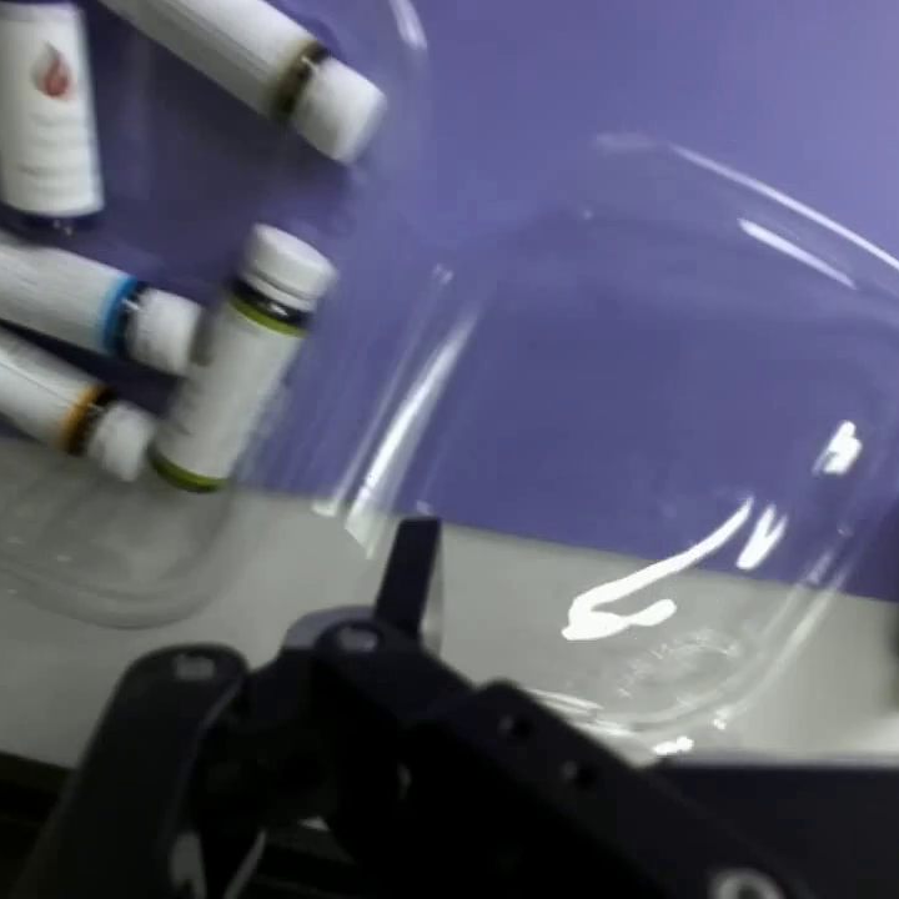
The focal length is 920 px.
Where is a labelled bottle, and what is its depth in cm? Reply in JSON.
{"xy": [247, 347], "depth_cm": 25.5}
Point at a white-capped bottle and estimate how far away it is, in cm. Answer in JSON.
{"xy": [36, 89], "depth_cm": 22.4}
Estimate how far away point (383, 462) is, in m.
0.291
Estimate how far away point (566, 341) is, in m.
0.276
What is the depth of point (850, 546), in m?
0.298
